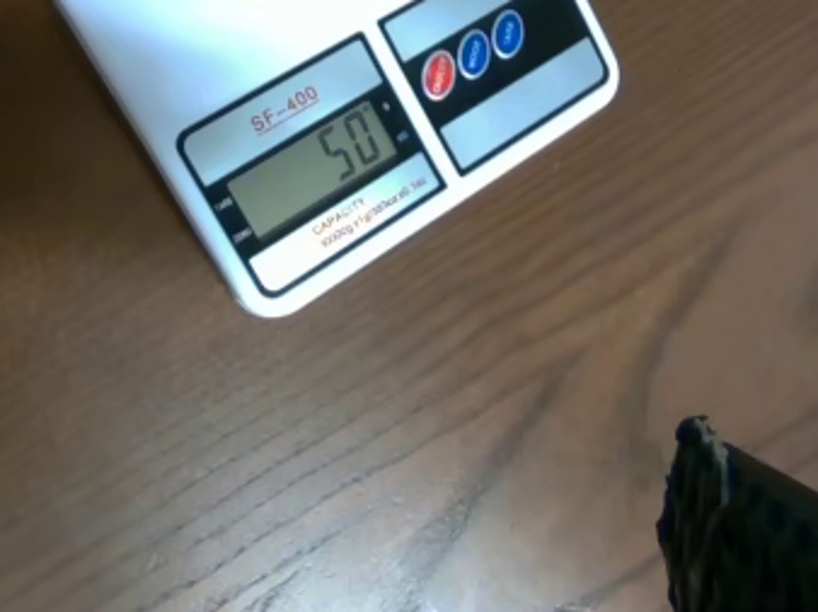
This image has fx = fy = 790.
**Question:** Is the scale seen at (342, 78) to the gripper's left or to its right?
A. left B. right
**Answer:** B

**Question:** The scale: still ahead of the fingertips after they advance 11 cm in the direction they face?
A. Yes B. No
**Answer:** A

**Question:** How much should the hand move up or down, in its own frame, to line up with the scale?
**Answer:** Up: 0.2 cm

